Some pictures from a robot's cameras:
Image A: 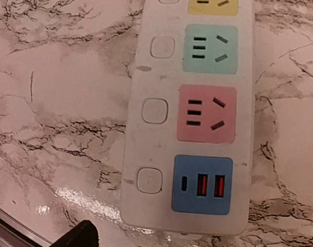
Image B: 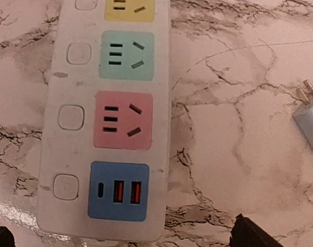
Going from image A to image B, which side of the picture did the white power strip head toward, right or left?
Left
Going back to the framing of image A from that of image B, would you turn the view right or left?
Left
